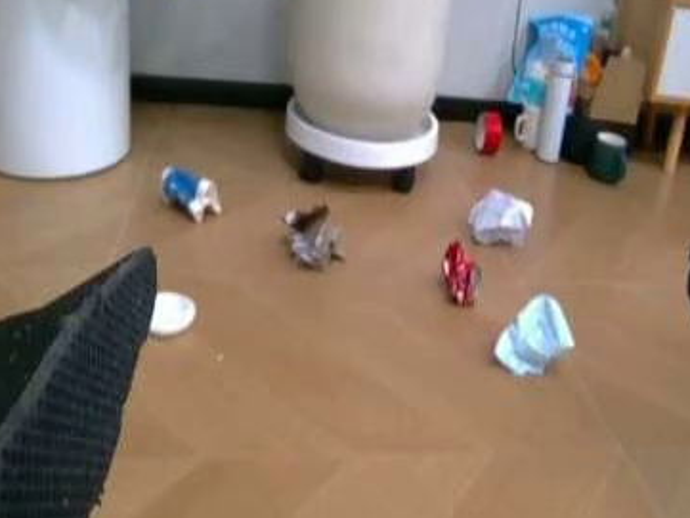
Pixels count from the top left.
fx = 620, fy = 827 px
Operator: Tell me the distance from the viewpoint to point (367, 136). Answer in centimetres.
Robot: 146.0 cm
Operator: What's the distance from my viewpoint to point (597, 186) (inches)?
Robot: 67.3 in
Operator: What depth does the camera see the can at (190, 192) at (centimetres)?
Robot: 131.1 cm
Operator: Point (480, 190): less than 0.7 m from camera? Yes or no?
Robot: no
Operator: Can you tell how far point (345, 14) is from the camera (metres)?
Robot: 1.360 m
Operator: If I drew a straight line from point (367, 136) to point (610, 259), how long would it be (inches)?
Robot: 23.5 in
